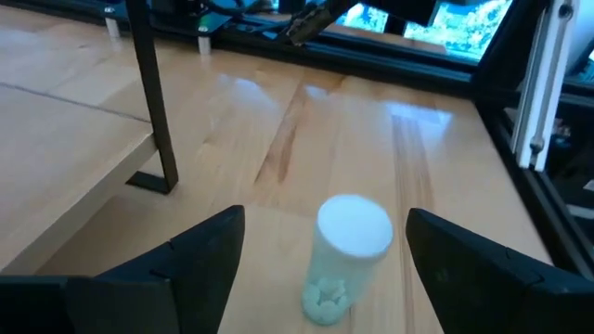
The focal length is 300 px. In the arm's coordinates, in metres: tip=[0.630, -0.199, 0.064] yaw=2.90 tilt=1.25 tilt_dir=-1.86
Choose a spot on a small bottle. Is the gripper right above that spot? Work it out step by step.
Small bottle: at (354, 236)
Going straight down, the gripper lands at: (327, 221)
Offset right in the image ≈ 0.007 m
Offset up in the image ≈ -0.010 m
Image right, in the arm's axes = (cos(yaw), sin(yaw)) = (cos(2.90), sin(2.90)) = (-0.971, 0.239)
Image up, in the arm's axes = (-sin(yaw), cos(yaw)) = (-0.239, -0.971)
Move = offset right · image right + offset up · image up = 0.007 · (-0.971, 0.239) + (-0.010) · (-0.239, -0.971) = (-0.004, 0.011) m
Target = tip + move = (0.630, -0.199) + (-0.004, 0.011) = (0.626, -0.188) m
Length of the move = √((-0.004)² + 0.011²) = 0.012 m
Lined up (within 0.02 m)? 0.012 < 0.02, so yes
